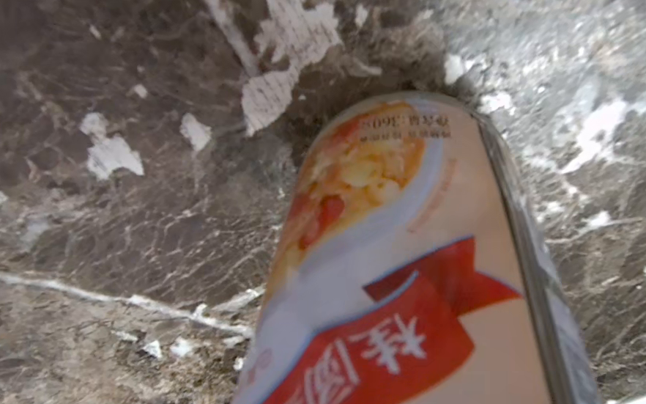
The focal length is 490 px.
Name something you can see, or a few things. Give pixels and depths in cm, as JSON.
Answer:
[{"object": "pink-white can", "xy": [404, 355], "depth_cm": 6.9}]

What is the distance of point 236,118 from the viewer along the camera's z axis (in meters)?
0.143

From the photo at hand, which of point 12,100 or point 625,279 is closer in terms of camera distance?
point 12,100

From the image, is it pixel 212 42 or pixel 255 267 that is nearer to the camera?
pixel 212 42

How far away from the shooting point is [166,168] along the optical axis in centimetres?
15.2

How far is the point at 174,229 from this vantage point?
0.537ft

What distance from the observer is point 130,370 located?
0.652ft

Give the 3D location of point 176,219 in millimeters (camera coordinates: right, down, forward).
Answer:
(-42, 6, 162)

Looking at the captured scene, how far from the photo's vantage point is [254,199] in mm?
157

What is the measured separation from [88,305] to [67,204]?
0.125 feet

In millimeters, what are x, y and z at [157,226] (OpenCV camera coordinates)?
(-48, 8, 163)

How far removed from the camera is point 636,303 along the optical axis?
0.576 ft

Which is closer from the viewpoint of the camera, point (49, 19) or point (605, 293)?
point (49, 19)

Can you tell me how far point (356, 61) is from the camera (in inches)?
5.22

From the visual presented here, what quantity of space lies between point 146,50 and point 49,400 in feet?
0.465

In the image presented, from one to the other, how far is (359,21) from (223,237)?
7.7 cm

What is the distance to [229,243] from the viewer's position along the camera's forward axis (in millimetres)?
166

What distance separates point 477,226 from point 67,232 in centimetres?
12.9
